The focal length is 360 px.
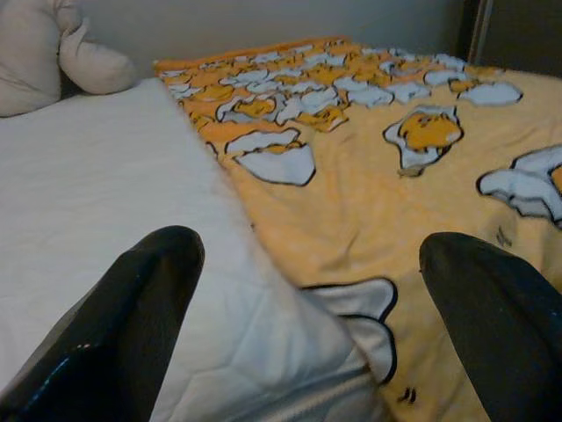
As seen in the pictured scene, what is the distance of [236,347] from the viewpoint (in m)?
0.35

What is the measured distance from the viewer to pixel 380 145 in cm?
58.3

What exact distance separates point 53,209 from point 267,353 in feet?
1.36

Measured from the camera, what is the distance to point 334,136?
0.63m

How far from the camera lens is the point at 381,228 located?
415mm

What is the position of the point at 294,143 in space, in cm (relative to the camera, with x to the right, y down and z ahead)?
(1.7, -11.8, 61.1)

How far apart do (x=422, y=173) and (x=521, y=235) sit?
0.14 m

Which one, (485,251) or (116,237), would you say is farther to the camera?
(116,237)

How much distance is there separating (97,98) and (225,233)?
0.84 m

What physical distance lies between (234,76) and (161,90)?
8.78 inches

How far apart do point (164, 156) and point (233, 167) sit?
0.20 m

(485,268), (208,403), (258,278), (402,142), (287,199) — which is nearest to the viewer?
(485,268)

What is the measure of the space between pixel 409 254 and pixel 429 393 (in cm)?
13.7

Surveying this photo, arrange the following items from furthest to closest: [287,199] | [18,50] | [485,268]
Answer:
[18,50] > [287,199] > [485,268]

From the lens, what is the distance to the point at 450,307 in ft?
0.29

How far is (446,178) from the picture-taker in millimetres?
484

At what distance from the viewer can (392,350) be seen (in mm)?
341

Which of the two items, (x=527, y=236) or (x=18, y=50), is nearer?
(x=527, y=236)

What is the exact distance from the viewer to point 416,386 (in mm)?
349

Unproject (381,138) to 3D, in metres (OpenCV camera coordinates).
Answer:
(0.164, -0.127, 0.606)

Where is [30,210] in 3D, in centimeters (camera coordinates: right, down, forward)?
(-39.3, -0.5, 54.7)

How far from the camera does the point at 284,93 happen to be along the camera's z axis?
869 mm

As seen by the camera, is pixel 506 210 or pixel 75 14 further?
pixel 75 14
